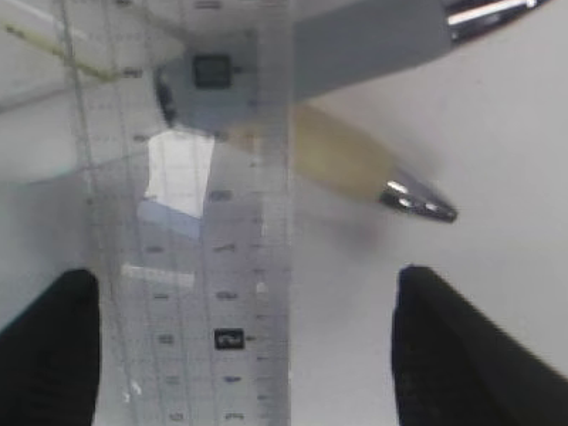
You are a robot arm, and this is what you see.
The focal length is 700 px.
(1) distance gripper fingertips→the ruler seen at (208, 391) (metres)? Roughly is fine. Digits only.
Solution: 0.02
